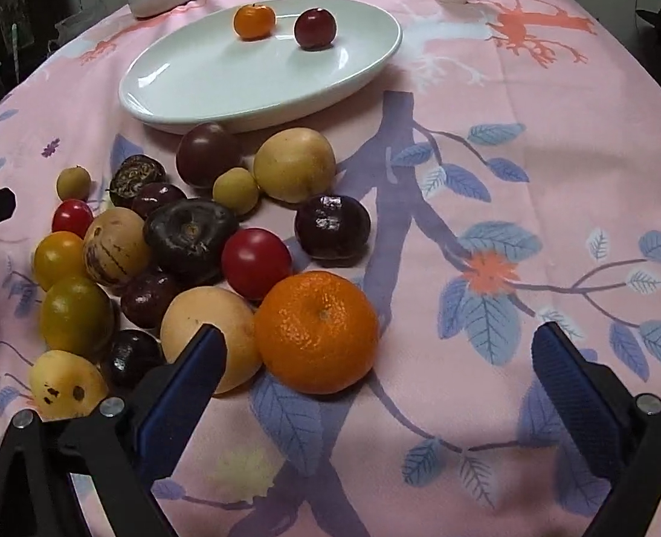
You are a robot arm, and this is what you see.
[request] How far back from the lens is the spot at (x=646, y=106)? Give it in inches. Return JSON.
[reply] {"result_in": 8.5}
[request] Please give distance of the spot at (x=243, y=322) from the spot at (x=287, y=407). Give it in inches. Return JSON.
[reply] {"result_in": 1.5}
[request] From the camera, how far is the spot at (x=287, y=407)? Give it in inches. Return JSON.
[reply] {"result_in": 5.7}
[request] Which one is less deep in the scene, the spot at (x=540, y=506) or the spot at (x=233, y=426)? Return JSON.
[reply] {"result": "spot at (x=540, y=506)"}
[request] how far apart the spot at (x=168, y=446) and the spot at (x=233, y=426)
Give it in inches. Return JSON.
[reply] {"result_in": 2.6}
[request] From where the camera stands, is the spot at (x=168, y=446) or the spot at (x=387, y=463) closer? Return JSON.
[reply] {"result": "spot at (x=168, y=446)"}
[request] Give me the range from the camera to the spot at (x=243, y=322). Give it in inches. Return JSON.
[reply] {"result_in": 5.6}
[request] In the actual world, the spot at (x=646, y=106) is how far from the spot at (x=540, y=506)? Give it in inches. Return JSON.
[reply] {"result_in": 12.9}
